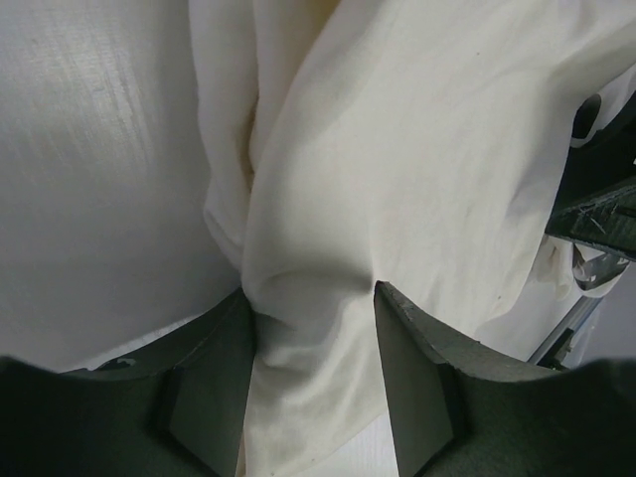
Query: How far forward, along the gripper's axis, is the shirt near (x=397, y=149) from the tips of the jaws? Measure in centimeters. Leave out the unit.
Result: 3.8
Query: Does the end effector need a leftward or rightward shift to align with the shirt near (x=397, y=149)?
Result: right
